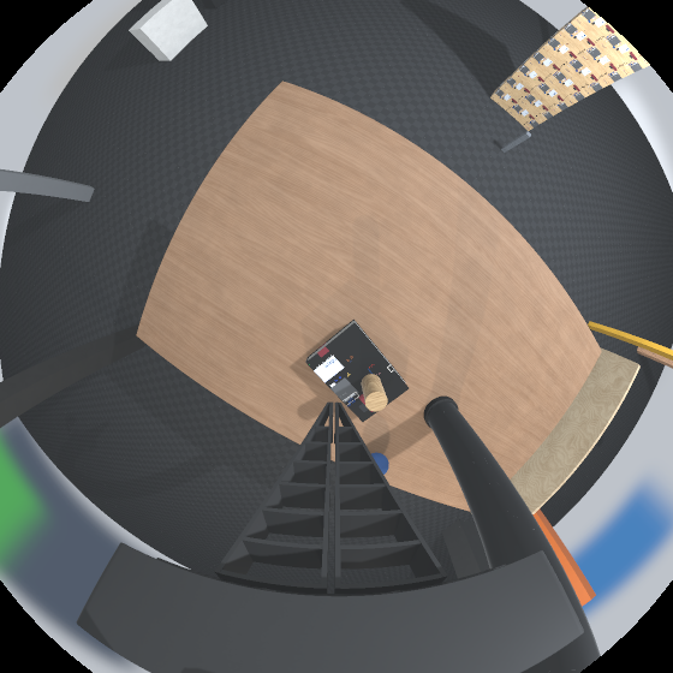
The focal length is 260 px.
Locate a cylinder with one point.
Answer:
(374,393)

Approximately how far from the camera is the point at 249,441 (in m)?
1.622

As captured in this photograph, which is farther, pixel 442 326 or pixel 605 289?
pixel 605 289

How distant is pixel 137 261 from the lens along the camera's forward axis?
1311mm

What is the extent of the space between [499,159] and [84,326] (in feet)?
10.873

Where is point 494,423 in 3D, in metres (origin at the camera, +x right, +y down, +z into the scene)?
(0.451, 0.248, 0.613)

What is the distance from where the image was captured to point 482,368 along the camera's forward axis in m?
0.570

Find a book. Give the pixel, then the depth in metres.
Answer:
(352, 367), 0.532 metres

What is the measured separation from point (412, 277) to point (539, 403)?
0.569 meters

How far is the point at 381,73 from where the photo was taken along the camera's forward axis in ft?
3.311

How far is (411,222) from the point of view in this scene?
0.490 m

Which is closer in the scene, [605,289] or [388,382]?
[388,382]

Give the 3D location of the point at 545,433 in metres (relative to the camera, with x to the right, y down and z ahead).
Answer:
(0.708, 0.328, 0.632)

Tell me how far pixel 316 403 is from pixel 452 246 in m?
0.470

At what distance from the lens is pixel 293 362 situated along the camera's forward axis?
566 mm

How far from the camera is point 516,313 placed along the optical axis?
1.753 ft

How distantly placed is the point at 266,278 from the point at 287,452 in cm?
146.3

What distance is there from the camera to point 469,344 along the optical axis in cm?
55.4
